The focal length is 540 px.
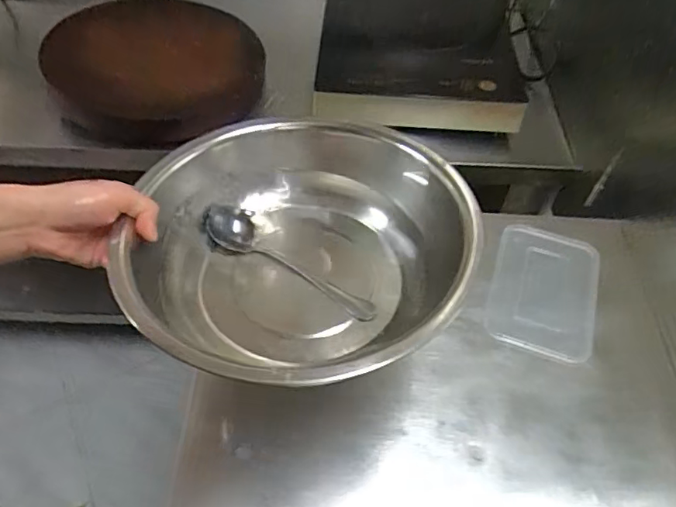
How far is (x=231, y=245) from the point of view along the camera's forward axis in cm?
47.9

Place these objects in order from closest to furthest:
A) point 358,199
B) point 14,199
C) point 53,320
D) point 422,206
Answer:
point 14,199 → point 422,206 → point 358,199 → point 53,320

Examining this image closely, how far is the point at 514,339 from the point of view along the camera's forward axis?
0.58 m

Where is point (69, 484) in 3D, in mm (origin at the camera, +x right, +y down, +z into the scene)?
(-614, 529, 1243)

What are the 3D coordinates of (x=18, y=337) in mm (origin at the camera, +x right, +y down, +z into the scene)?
(-817, 215, 1392)

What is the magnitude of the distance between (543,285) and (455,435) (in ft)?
0.69

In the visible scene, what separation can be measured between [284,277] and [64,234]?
174mm

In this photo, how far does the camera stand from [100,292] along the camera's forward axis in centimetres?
125.1

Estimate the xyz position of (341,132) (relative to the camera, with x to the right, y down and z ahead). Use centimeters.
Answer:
(0.3, -11.3, 50.7)

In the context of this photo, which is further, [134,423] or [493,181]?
[134,423]

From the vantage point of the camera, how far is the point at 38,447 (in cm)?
128.5

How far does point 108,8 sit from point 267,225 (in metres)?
0.69

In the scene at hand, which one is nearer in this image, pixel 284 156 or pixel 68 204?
pixel 68 204

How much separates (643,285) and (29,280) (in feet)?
4.03

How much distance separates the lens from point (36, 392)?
4.404 ft

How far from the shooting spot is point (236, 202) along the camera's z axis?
0.49 metres

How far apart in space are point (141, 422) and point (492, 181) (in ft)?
3.24

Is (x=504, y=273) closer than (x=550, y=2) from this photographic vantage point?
Yes

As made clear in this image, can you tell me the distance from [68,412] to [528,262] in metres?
1.18

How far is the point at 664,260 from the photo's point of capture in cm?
66.7

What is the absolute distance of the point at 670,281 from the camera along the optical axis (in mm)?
667

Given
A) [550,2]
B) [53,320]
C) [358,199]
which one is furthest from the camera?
[53,320]

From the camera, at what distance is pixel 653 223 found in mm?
672
